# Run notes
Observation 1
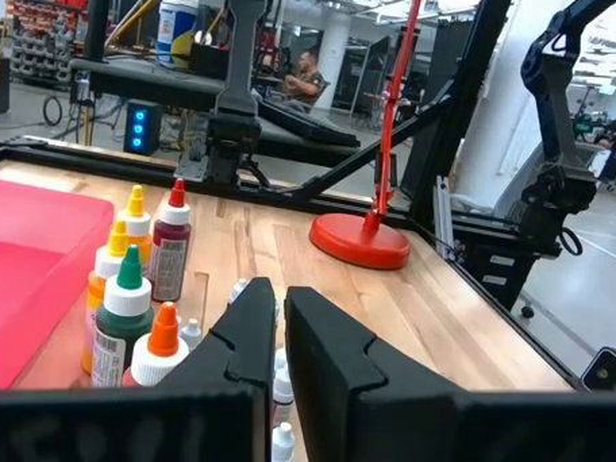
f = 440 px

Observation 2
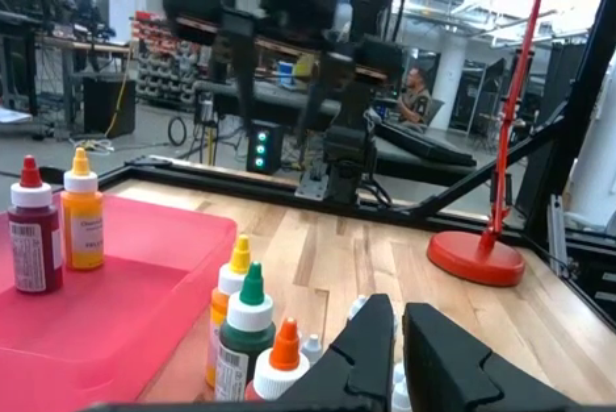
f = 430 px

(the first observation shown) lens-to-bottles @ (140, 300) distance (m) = 0.26
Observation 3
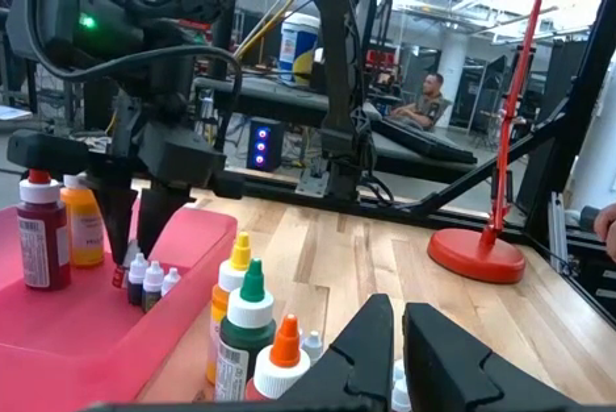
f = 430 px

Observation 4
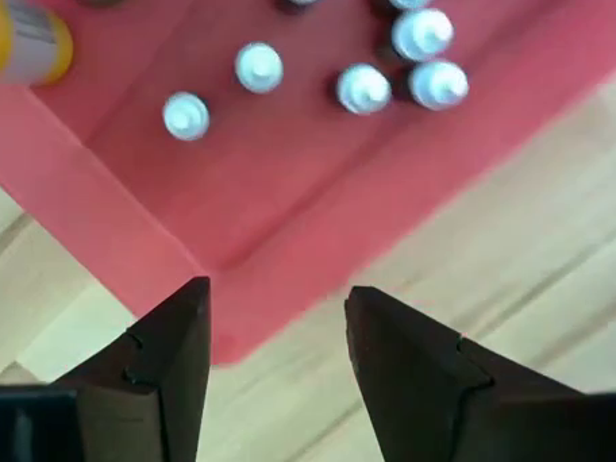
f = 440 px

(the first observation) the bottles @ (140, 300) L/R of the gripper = left
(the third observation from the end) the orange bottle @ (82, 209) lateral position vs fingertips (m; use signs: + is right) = -0.29
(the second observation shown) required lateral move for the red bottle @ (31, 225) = left
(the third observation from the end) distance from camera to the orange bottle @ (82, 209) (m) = 0.42
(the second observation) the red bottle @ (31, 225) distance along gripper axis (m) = 0.25
